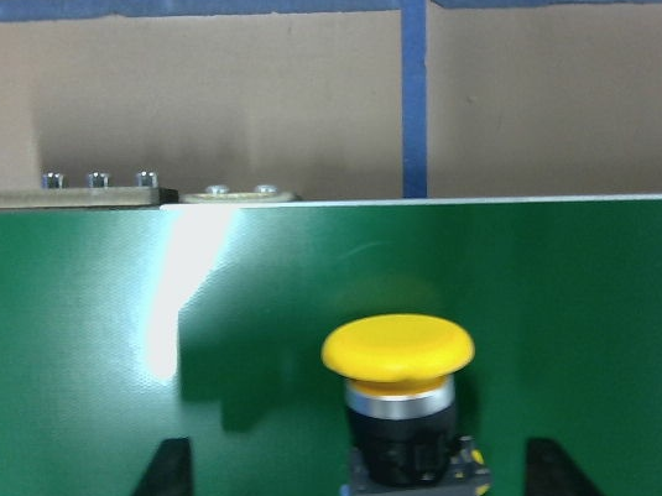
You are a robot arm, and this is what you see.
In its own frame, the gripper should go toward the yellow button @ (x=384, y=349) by 0.005 m right and 0.030 m up.
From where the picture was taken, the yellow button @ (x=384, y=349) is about 0.155 m away.
